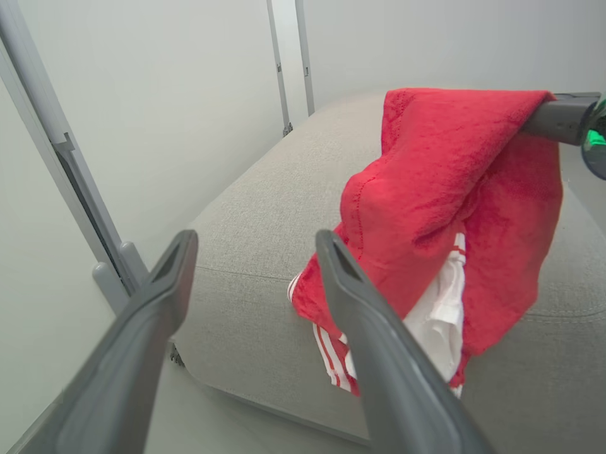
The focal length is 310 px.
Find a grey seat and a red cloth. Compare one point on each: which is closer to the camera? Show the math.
Grey seat: at (558, 385), depth ≈ 24.1 cm
Red cloth: at (463, 175), depth ≈ 18.7 cm
Comparison: 18.7 < 24.1
Answer: red cloth
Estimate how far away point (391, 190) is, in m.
0.204
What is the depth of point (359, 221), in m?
0.217
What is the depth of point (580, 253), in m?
0.275
